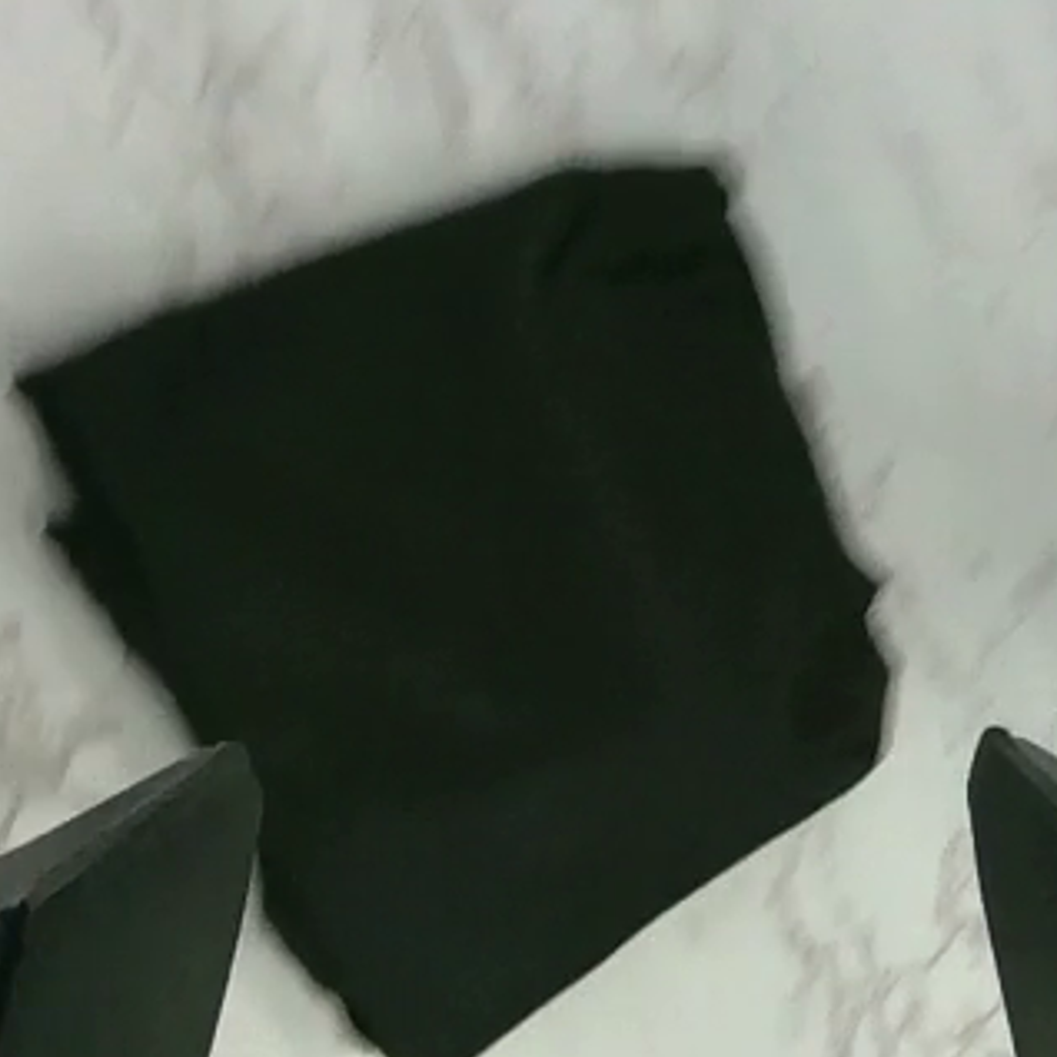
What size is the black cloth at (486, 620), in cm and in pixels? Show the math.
True span ≈ 20.4 cm
Opposite edges: (348, 250), (609, 950)
Span in pixels = sqrt((609 - 348)^2 + (950 - 250)^2) = 747 px
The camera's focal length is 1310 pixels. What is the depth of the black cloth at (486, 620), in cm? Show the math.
Distance from the camera = focal length * true span / span in pixels = 1310 * 20.4 / 747 = 35.8 cm
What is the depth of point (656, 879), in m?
0.380
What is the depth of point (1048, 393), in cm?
48.9
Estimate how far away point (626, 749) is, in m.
0.373
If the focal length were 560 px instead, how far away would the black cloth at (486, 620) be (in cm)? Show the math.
Distance from the camera = focal length * true span / span in pixels = 560 * 20.4 / 747 = 15.3 cm
